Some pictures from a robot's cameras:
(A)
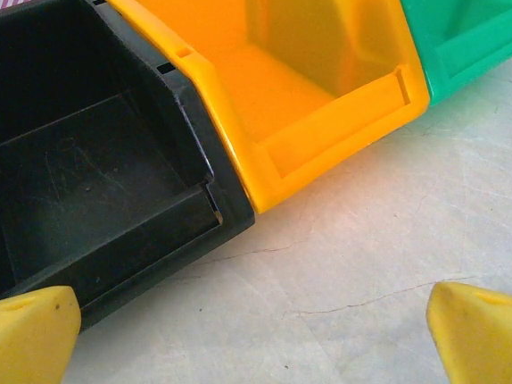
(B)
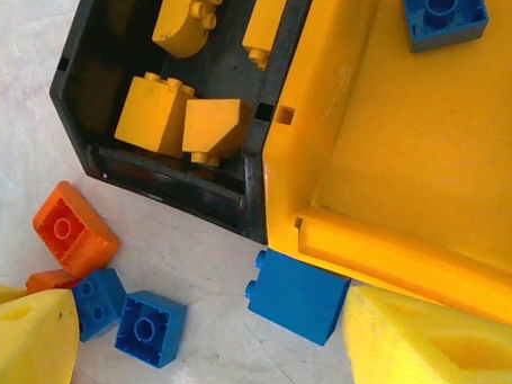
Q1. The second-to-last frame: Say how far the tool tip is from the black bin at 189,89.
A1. The fingertips are 8.8 centimetres from the black bin at 189,89.

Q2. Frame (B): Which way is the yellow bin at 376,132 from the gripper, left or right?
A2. My answer: right.

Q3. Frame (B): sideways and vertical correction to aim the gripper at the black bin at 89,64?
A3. About 6.1 centimetres to the left and 0.7 centimetres up.

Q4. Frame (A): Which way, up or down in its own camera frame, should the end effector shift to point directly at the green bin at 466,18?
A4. Should be up.

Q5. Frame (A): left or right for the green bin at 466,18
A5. Right.

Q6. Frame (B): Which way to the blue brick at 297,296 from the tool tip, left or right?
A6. Going by the photo, right.

